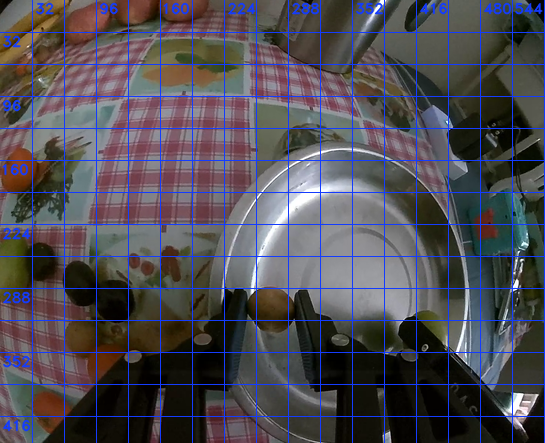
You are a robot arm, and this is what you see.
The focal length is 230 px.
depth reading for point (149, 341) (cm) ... 11.8
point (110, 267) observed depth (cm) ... 12.5
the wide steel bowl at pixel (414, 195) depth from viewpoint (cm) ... 18.6
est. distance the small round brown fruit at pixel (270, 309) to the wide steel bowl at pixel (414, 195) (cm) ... 17.0
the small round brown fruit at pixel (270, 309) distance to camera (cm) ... 10.6
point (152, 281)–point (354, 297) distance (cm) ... 14.6
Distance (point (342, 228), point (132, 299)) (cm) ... 15.8
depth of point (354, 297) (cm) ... 16.4
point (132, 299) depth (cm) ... 11.3
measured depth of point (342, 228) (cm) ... 17.7
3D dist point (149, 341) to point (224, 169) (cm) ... 13.1
